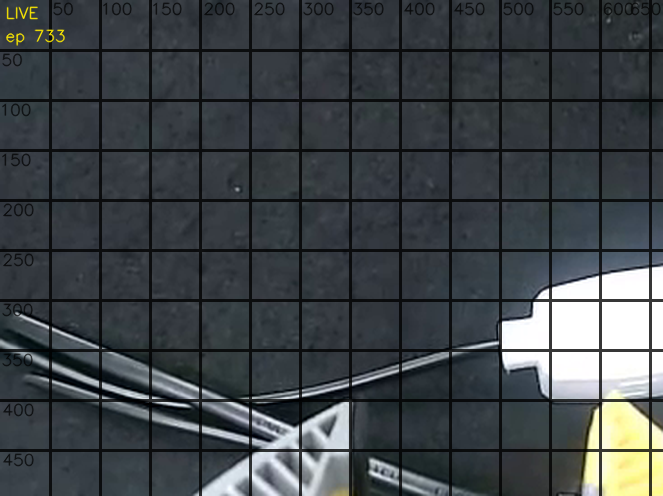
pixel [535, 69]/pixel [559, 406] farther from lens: pixel [535, 69]
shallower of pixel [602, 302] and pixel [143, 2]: pixel [602, 302]
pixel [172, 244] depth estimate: 7.8 in
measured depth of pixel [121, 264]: 7.8 in
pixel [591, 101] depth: 7.7 in
